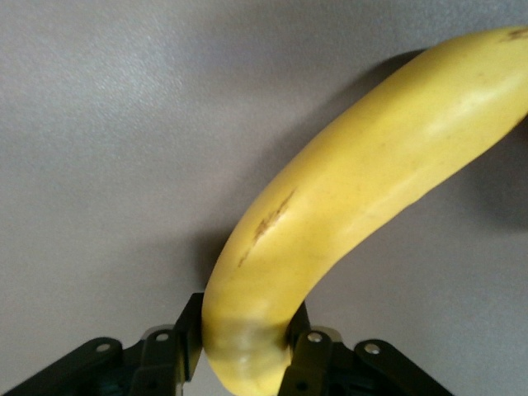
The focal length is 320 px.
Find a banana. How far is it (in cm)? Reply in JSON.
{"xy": [457, 98], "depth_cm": 8.9}
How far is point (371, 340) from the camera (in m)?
0.113
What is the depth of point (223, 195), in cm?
14.1
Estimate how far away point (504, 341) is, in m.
0.171
